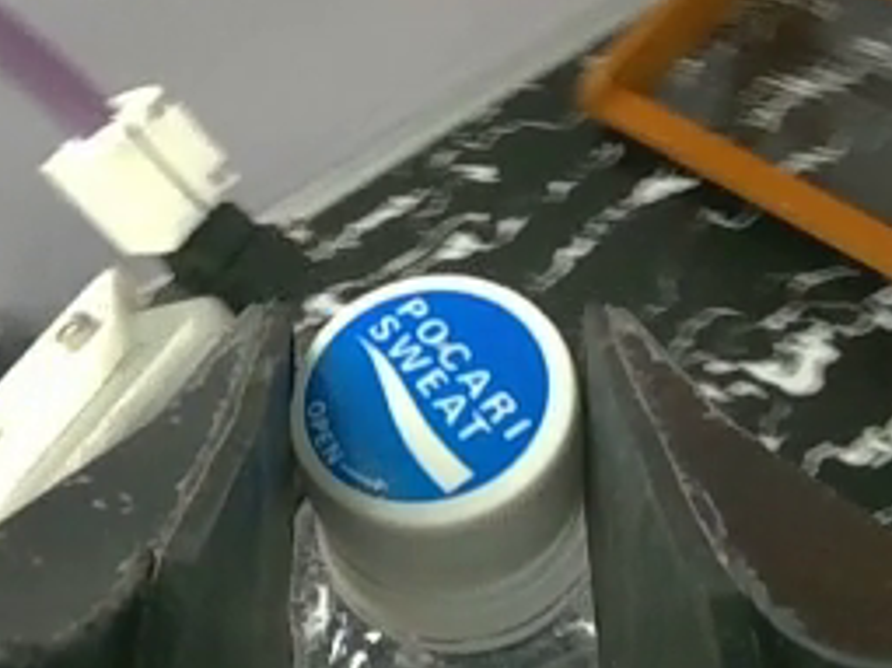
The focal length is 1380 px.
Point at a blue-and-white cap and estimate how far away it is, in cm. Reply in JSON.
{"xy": [439, 463], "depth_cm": 12.7}
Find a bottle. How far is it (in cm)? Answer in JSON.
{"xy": [463, 365], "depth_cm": 13.3}
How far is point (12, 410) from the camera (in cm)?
17.2
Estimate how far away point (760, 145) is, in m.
0.72
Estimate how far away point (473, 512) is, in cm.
12.4
